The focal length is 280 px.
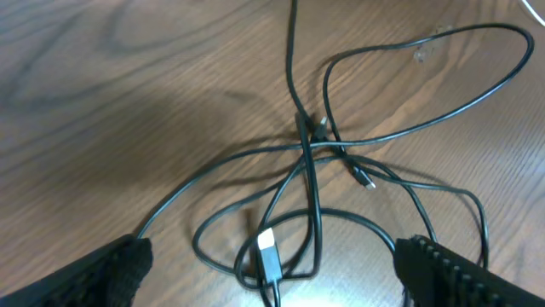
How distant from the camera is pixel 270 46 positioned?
28.4cm

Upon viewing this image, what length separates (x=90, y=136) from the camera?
22.6 cm

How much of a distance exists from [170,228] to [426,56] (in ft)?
1.102

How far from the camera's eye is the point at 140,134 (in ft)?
0.773

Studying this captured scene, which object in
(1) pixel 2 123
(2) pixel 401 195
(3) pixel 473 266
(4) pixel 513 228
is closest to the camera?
(3) pixel 473 266

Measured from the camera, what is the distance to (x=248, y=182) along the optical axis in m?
0.247

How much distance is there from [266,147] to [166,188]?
0.305ft

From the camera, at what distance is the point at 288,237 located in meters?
0.244

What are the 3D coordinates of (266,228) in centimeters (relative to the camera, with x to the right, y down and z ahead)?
(-0.6, 5.7, 21.4)

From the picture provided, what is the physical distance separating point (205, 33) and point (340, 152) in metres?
0.176

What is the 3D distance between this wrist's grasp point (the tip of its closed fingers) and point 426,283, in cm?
4.8

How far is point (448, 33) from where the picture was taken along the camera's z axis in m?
0.344

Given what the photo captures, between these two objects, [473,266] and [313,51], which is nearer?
[473,266]

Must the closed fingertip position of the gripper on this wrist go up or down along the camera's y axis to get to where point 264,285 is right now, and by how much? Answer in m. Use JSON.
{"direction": "down", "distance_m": 0.072}

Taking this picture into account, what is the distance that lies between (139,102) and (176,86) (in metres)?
0.035

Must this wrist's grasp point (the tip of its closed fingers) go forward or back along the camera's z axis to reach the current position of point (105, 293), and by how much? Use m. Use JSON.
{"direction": "back", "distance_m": 0.020}

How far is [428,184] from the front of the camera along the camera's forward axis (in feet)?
0.934

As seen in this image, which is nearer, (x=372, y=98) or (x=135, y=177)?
(x=135, y=177)

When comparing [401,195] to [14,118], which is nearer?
[14,118]

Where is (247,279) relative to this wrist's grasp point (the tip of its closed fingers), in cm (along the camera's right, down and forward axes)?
(-2.2, 7.0, 13.3)

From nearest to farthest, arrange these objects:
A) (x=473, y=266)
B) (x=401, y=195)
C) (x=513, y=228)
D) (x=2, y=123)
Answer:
(x=473, y=266), (x=2, y=123), (x=401, y=195), (x=513, y=228)

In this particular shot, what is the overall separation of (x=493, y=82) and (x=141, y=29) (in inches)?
16.16

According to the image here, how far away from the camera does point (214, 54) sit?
0.268 meters

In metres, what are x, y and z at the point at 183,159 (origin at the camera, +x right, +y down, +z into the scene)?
(-0.078, 0.005, 0.239)

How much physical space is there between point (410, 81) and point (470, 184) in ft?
0.431

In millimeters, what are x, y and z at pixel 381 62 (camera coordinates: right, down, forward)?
(121, -103, 311)

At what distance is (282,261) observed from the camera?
0.781ft
